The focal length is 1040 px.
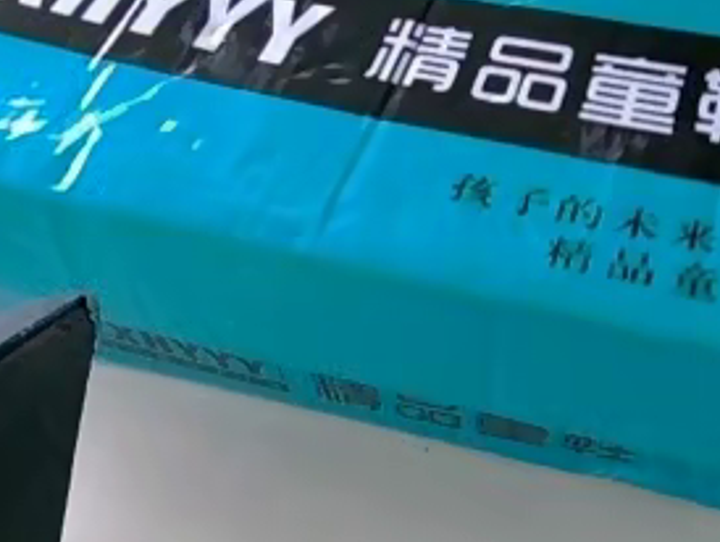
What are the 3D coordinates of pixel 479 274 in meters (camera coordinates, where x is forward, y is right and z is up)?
(0.186, 0.021, -0.001)

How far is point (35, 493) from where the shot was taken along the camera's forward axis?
0.274ft

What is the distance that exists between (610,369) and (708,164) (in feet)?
0.142

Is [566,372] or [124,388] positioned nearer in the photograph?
[566,372]

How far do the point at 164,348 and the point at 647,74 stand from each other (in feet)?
0.417

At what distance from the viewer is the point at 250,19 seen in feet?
0.732

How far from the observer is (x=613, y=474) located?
24.4 centimetres

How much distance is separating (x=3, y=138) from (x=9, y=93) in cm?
1.2

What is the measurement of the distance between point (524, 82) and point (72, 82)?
9.4cm

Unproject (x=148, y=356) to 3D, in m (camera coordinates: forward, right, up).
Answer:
(0.262, -0.054, -0.022)

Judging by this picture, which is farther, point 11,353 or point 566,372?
point 566,372

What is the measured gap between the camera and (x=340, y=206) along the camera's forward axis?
196 millimetres

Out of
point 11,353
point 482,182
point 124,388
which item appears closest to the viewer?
point 11,353

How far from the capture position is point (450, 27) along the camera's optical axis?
0.716ft

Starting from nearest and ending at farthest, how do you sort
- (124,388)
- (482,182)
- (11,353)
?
1. (11,353)
2. (482,182)
3. (124,388)

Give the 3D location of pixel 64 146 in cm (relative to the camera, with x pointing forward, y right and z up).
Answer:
(20.7, -5.9, 2.5)

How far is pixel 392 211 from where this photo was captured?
0.195 metres

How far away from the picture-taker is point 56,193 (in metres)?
0.203

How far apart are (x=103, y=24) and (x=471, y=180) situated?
0.293ft

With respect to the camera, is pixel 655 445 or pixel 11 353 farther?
pixel 655 445

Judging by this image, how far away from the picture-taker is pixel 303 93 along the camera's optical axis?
0.211 m

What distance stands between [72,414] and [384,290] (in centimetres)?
10.2

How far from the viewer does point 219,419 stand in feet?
0.883
